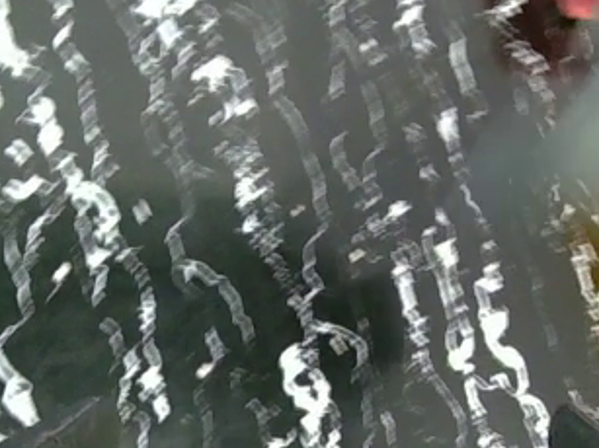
(1) In this image, is the point at (x=319, y=80) over 300 mm away from the camera?
Solution: Yes
(2) Please report the distance between the lens and the point at (x=455, y=73). [millimetres] A rough figure will do.
Solution: It's roughly 624 mm from the lens.
(3) Find the distance between the point at (x=477, y=94) and the camera. [millimetres] A rough figure will do.
Solution: About 627 mm from the camera.
(4) depth of the point at (x=14, y=219)
[millimetres] A rough figure will do.
Solution: Roughly 396 mm from the viewpoint.
